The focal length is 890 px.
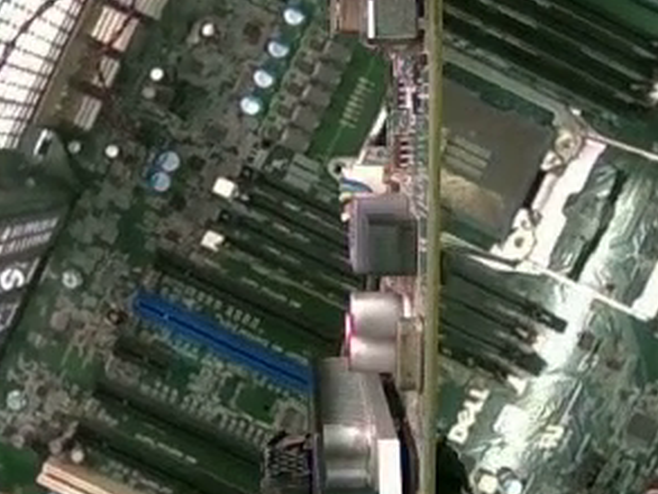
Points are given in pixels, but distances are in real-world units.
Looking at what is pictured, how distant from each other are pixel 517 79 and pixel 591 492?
0.181m

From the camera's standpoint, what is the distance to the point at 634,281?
37.9 cm

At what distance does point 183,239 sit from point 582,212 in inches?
6.69

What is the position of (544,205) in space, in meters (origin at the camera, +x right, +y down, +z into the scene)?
(0.090, -0.018, 0.372)

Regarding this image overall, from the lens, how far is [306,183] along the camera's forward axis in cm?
37.6

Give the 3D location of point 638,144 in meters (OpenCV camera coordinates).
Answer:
(0.132, -0.044, 0.375)

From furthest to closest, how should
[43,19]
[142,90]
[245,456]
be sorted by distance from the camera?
1. [245,456]
2. [142,90]
3. [43,19]

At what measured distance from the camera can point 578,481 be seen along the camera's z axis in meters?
0.388

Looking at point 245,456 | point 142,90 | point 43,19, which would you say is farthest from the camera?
point 245,456

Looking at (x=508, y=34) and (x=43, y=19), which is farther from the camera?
(x=508, y=34)

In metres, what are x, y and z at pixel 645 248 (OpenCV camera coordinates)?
(0.135, 0.000, 0.379)

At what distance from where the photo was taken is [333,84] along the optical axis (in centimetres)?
37.0

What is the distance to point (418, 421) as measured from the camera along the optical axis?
127 millimetres

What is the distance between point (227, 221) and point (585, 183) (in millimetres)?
151

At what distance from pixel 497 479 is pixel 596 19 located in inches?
7.92

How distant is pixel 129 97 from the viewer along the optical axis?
0.370 meters

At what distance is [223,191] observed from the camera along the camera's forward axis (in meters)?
0.357

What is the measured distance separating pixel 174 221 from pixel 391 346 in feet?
0.820

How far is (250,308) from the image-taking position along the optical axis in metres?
0.373

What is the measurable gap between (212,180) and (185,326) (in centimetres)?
6.2

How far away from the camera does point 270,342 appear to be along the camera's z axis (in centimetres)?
38.1

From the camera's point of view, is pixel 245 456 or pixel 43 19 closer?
pixel 43 19
